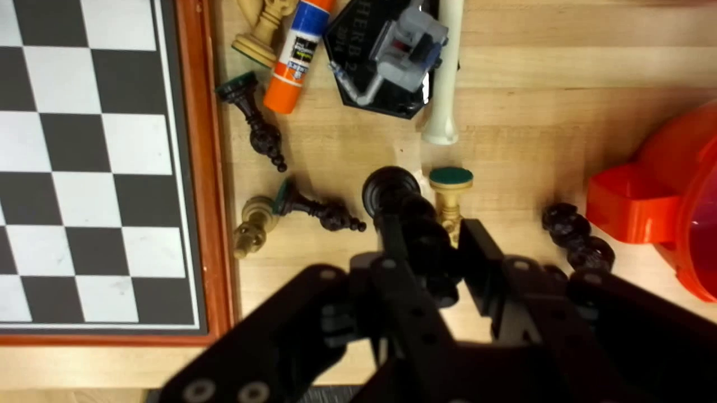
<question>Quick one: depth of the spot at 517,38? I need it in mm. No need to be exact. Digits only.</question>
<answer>272</answer>
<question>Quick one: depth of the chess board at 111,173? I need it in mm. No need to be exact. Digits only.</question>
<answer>273</answer>
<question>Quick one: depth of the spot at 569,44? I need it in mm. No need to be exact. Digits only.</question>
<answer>274</answer>
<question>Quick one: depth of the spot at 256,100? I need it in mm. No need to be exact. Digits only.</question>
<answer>279</answer>
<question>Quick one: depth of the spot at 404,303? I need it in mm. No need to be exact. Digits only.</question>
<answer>99</answer>
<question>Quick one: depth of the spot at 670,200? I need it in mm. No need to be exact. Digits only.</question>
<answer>238</answer>
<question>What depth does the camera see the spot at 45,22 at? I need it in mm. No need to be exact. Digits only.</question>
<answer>242</answer>
